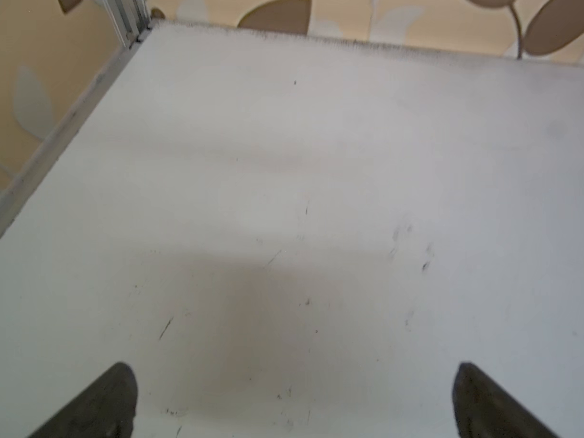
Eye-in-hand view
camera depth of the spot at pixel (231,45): 37.0 centimetres
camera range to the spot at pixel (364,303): 21.9 centimetres
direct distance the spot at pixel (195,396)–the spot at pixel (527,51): 49.2 centimetres
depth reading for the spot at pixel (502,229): 24.9 centimetres
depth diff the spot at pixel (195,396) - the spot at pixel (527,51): -19.0 centimetres
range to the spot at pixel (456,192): 26.6 centimetres
